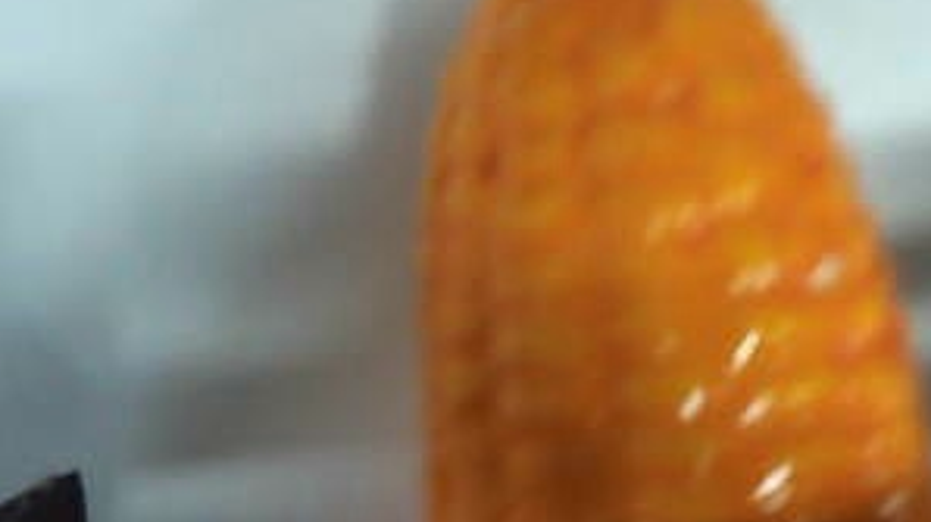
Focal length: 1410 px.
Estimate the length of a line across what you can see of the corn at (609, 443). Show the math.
Physical span ~ 4.3 cm
Endpoints: (426, 464), (926, 409)
Apparent span = sqrt((926 - 426)**2 + (464 - 409)**2) = 503 px
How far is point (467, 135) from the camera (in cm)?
11.8
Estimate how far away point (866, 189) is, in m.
0.152
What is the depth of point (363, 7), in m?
0.147
